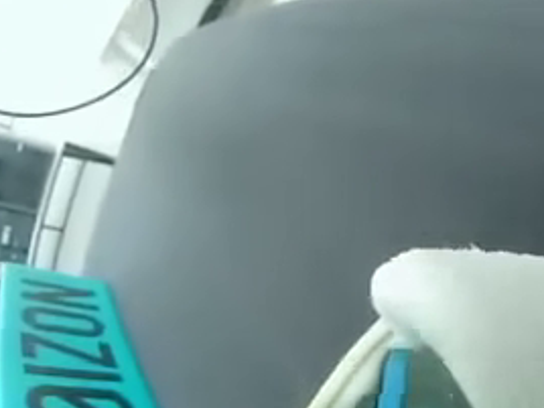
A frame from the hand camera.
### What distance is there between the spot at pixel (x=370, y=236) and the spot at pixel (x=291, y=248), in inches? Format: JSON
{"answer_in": 2.5}

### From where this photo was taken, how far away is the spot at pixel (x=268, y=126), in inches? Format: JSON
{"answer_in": 13.3}

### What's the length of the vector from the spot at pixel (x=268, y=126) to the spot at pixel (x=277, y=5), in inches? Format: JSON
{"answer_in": 6.8}

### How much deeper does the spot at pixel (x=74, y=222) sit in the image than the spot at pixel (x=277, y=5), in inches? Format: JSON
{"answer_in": 95.7}

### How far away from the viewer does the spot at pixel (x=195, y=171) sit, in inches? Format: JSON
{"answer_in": 16.7}

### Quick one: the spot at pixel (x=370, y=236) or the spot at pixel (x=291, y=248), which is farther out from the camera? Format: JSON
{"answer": "spot at pixel (x=291, y=248)"}

